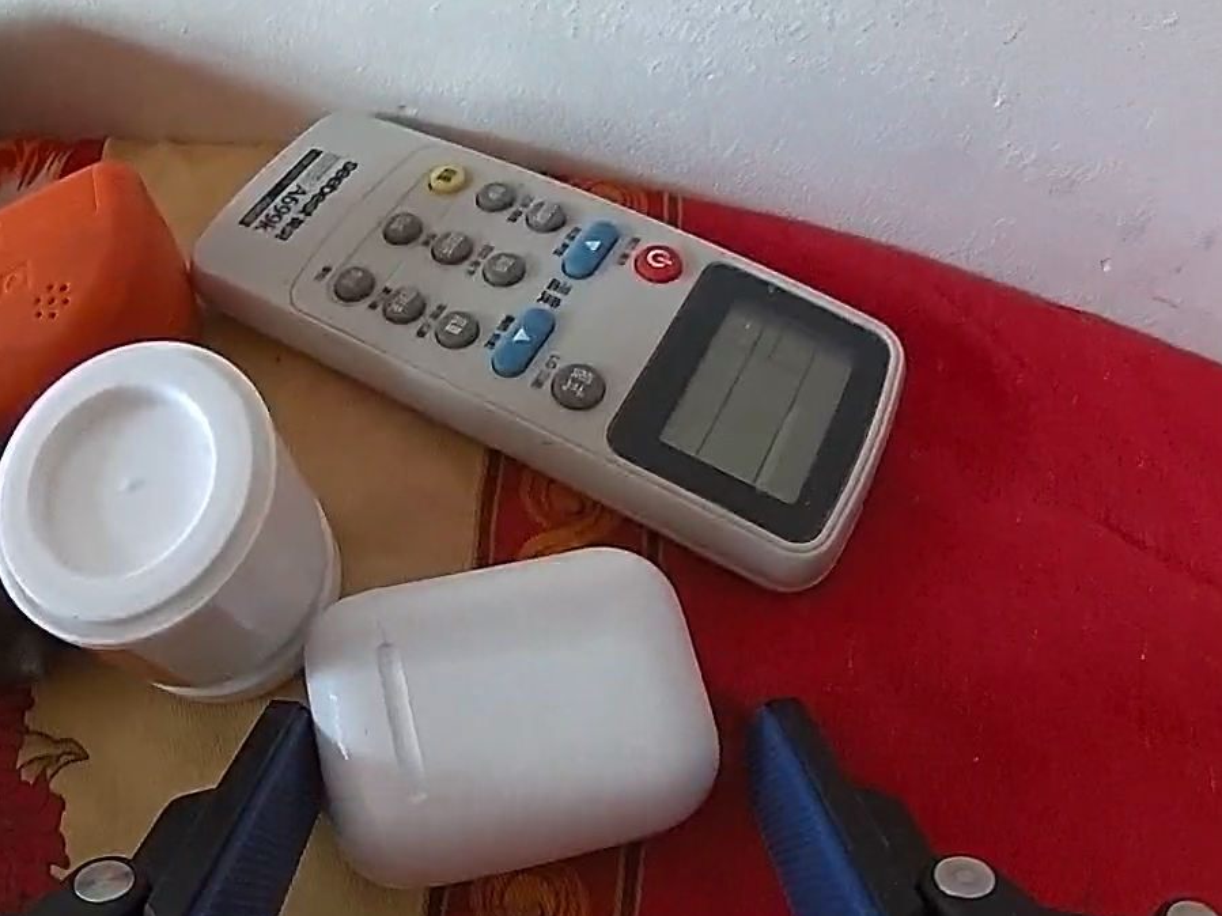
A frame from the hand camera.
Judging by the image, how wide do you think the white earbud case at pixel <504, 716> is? Around 5.4 cm across.
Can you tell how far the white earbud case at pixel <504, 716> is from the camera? 11.1 cm, roughly.
